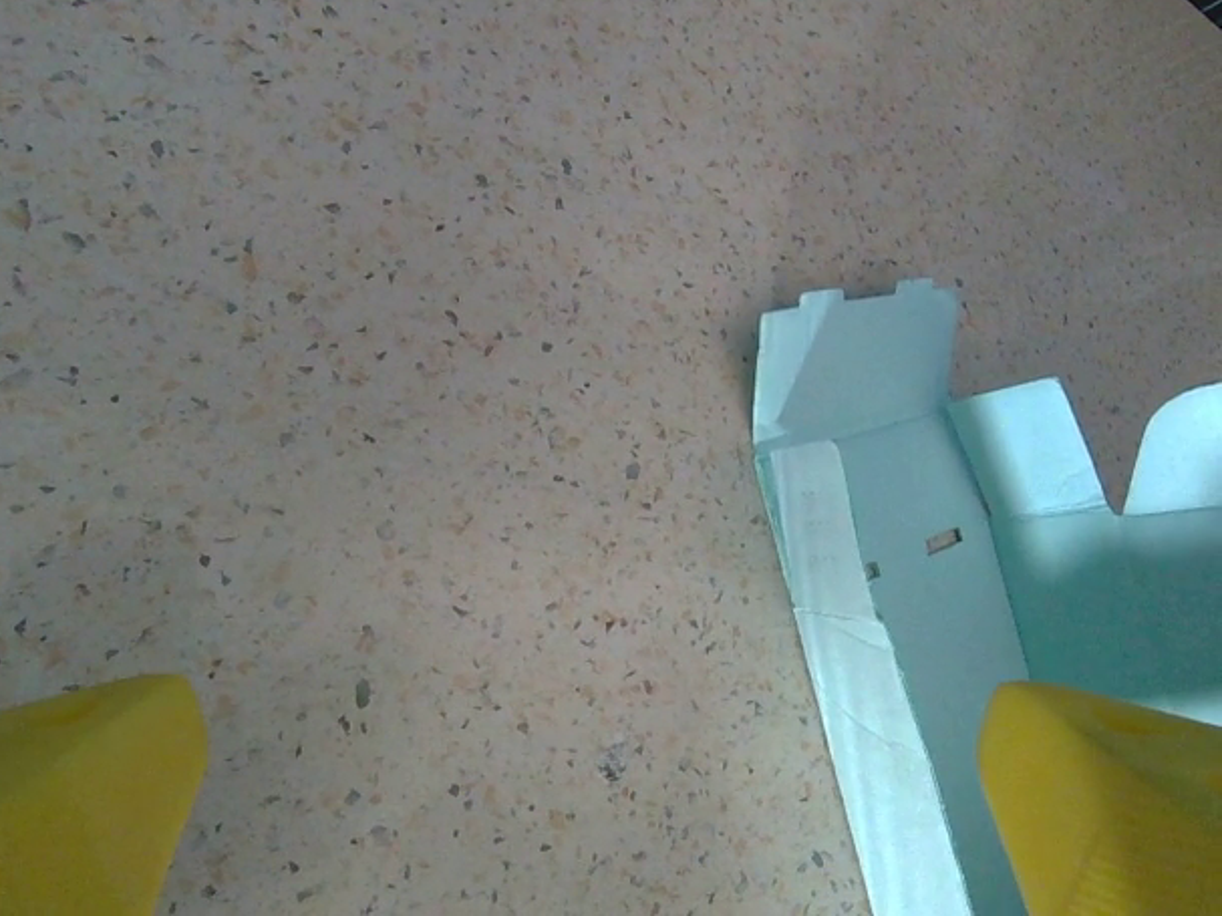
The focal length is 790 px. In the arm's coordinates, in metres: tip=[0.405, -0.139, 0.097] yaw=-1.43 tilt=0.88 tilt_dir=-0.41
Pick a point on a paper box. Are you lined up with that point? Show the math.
Paper box: at (955, 552)
Spot straight below the gripper: (376, 679)
Error right in the image: about 0.195 m
Error up in the image: about 0.035 m
Image right, in the arm's axes = (cos(yaw), sin(yaw)) = (cos(-1.43), sin(-1.43)) = (0.140, -0.990)
Image up, in the arm's axes = (-sin(yaw), cos(yaw)) = (0.990, 0.140)
Move = error right * image right + error up * image up = 0.195 * (0.140, -0.990) + 0.035 * (0.990, 0.140) = (0.062, -0.188) m
New position = tip + move = (0.405, -0.139) + (0.062, -0.188) = (0.467, -0.327) m
Distance to move = sqrt(0.062^2 + (-0.188)^2) = 0.198 m
Lined up (within 0.02 m)? 0.198 >= 0.02, so no
